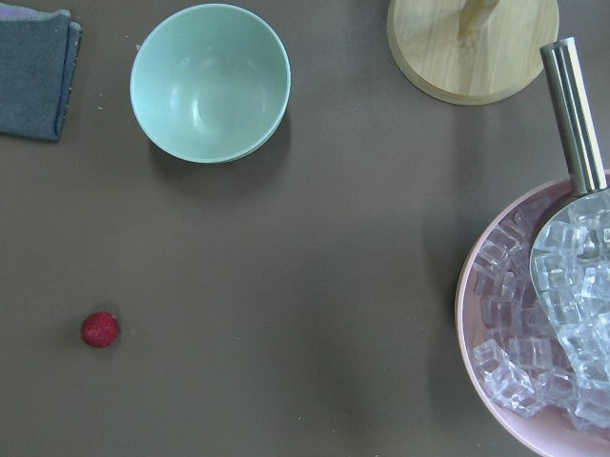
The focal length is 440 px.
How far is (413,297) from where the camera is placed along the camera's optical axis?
389mm

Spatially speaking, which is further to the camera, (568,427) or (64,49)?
(64,49)

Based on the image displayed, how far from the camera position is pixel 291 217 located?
15.91 inches

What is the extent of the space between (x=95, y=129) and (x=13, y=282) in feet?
0.549

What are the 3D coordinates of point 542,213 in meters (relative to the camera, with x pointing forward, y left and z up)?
(0.295, -0.158, 0.009)

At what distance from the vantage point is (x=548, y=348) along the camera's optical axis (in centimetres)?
32.2

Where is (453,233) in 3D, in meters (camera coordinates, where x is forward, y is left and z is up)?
(0.390, -0.130, -0.006)

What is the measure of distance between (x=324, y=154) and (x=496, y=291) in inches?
7.40

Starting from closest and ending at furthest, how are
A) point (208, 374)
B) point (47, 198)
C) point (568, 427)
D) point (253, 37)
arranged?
point (568, 427) → point (253, 37) → point (208, 374) → point (47, 198)

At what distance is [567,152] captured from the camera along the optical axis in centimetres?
27.3

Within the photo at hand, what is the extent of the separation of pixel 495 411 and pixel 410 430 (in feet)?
0.385

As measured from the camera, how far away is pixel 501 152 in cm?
39.2

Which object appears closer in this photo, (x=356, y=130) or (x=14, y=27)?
(x=356, y=130)

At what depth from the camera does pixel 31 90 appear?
1.393 ft

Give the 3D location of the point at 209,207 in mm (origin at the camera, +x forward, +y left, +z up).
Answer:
(411, 91, 19)

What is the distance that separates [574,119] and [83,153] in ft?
1.346

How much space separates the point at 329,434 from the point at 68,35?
448mm

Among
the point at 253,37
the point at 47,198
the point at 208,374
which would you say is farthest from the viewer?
the point at 47,198

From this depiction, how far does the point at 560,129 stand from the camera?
27.2cm

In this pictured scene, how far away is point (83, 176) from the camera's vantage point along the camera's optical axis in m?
0.425

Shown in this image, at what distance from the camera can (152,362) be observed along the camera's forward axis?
0.405m

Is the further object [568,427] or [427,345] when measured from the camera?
[427,345]

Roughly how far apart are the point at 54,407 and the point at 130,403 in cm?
7.4
